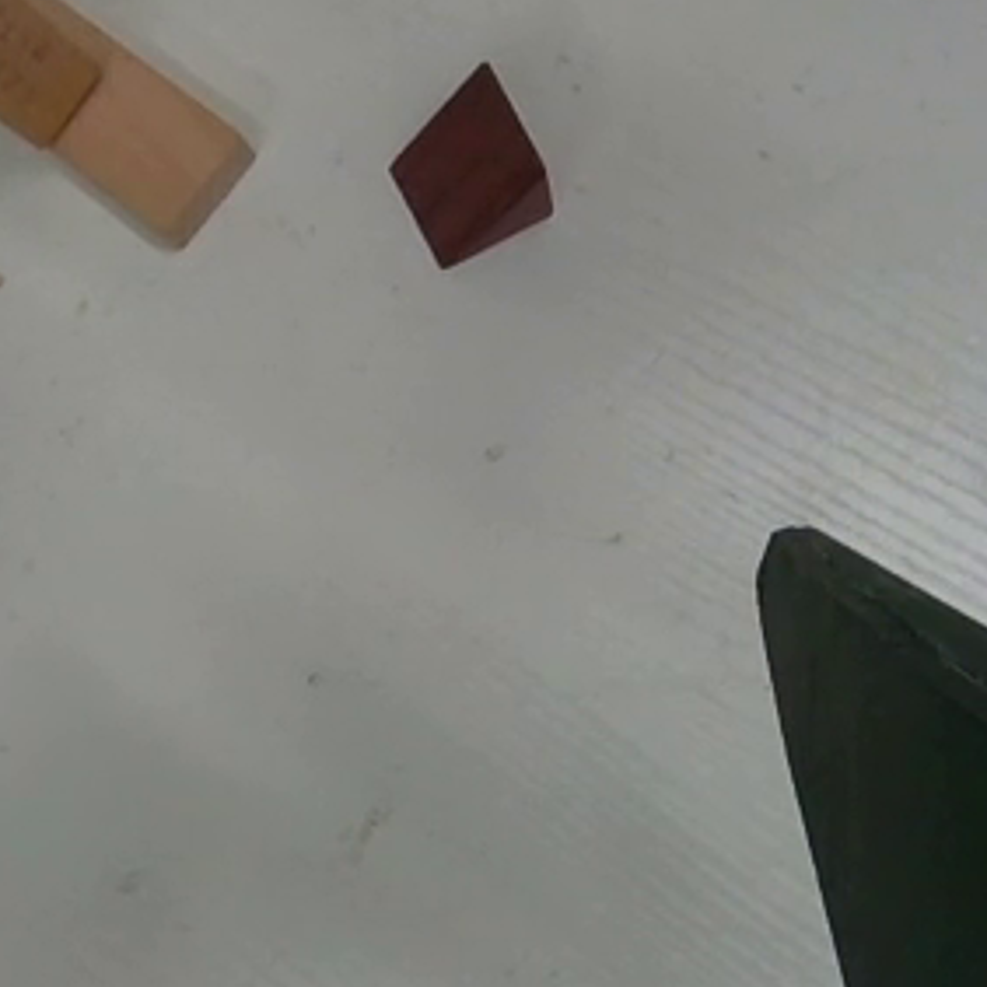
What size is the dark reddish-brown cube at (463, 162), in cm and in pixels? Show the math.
True size ~ 3.2 cm
Edges: (437, 113), (505, 240)
Size in pixels = sqrt((505 - 437)**2 + (240 - 113)**2) = 144 px
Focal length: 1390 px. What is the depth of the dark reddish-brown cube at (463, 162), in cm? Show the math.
Depth = focal length * true size / size in pixels = 1390 * 3.2 / 144 = 30.9 cm
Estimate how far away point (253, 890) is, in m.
0.299
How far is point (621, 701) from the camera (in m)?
0.294
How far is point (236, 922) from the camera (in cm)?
29.8
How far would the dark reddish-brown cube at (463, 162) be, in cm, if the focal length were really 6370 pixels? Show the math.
Depth = focal length * true size / size in pixels = 6370 * 3.2 / 144 = 141.6 cm
